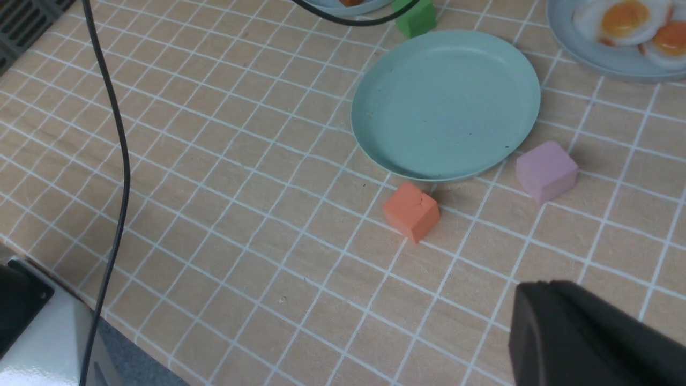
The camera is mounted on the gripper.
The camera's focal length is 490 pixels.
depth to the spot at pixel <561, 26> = 51.1 centimeters
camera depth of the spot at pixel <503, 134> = 47.0 centimeters
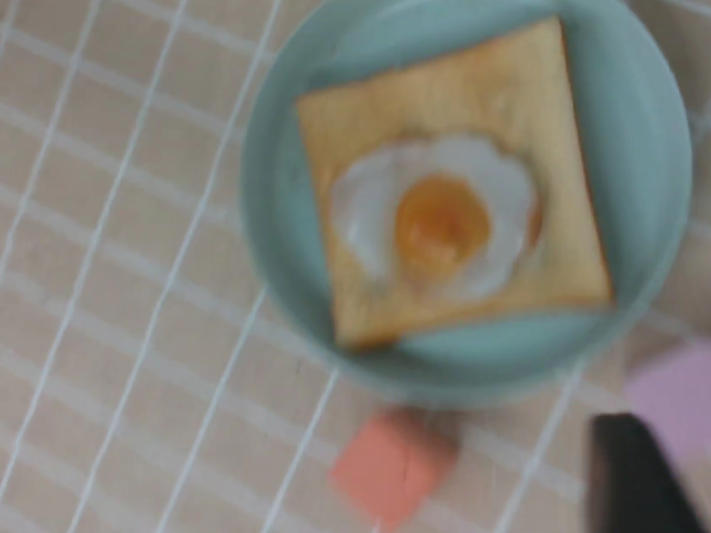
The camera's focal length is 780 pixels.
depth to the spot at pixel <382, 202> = 31.2 centimeters
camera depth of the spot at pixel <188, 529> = 38.1 centimeters
